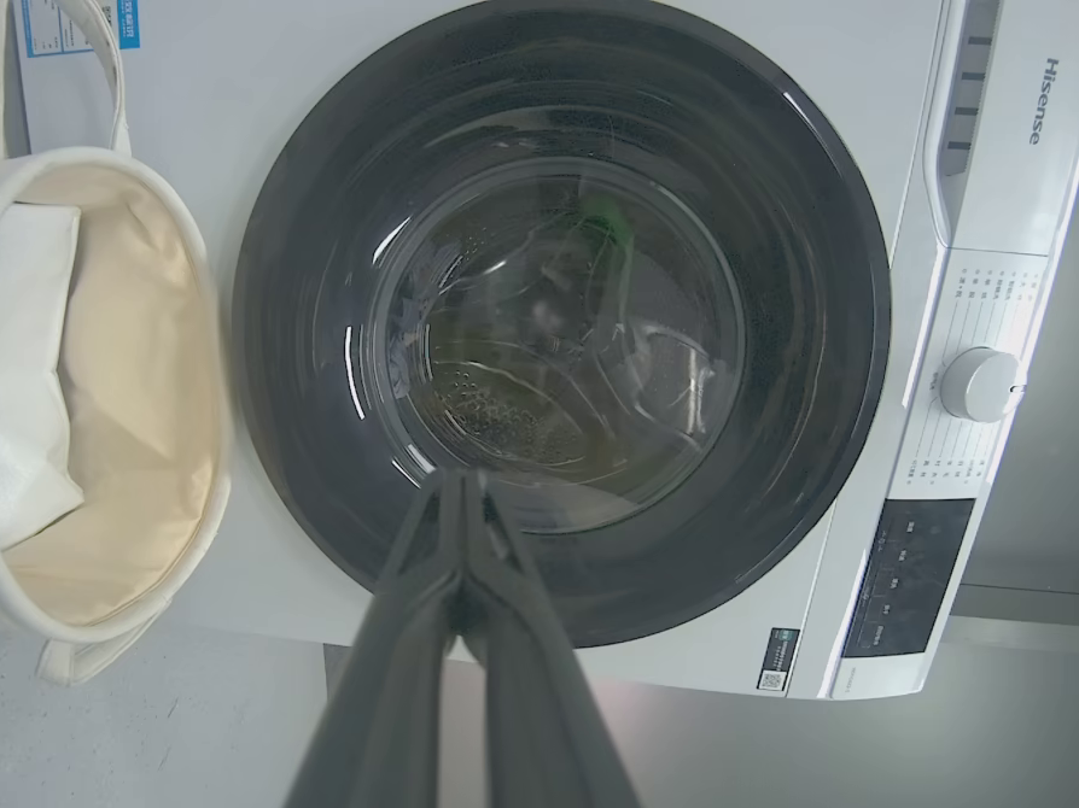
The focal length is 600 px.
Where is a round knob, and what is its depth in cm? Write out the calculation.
Position in the image: (978, 384)
Opposite edges: (940, 372), (1012, 393)
Size in the image = √((1012 − 940)² + (393 − 372)²) = 75 px
True size ≈ 5.3 cm
Depth = focal length × true size ÷ size in the image = 600 × 5.3 ÷ 75 = 42.4 cm
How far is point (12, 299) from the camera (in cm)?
33.9
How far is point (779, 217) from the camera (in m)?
0.41
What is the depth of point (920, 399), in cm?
46.6
